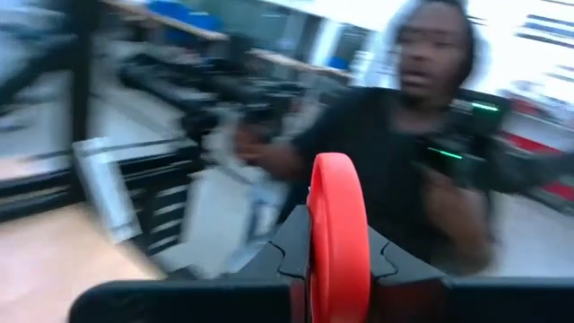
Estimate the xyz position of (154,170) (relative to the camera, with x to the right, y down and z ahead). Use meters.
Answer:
(-0.254, 0.012, 0.545)

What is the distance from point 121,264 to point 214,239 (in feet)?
3.142

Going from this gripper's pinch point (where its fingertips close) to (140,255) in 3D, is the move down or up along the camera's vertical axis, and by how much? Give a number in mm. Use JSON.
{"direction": "down", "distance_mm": 101}

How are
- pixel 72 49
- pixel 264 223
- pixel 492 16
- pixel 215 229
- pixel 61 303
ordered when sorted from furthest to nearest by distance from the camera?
1. pixel 492 16
2. pixel 215 229
3. pixel 264 223
4. pixel 72 49
5. pixel 61 303

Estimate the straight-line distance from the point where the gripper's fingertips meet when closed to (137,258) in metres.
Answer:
0.353

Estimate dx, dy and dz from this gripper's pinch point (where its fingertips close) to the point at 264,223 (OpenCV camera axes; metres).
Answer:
(-0.084, 0.154, 0.736)

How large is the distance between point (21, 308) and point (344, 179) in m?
0.366

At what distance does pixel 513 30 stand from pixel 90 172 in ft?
10.185

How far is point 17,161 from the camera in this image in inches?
17.97

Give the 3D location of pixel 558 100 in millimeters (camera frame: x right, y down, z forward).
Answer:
(2156, -516, 2307)

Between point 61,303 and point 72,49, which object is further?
point 72,49

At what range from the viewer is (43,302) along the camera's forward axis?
0.949 ft

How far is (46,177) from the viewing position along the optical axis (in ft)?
1.411

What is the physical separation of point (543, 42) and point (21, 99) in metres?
3.203

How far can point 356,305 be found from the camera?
6.2 centimetres

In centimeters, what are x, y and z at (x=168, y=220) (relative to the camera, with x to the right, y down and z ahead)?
(-24.9, 11.5, 59.4)

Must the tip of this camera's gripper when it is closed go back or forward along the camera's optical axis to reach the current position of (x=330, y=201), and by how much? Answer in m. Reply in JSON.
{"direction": "back", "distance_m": 0.035}

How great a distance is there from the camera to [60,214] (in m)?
0.399

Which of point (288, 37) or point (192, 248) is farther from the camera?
point (288, 37)

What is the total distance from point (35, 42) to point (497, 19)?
3.093 m

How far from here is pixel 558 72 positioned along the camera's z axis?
229.3 centimetres

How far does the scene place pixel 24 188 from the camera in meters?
0.399

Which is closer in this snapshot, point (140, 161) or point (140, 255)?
point (140, 255)

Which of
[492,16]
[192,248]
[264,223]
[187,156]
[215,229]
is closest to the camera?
[187,156]

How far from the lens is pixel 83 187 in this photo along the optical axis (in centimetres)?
43.1

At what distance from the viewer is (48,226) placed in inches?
14.78

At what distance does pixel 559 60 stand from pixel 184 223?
304.2cm
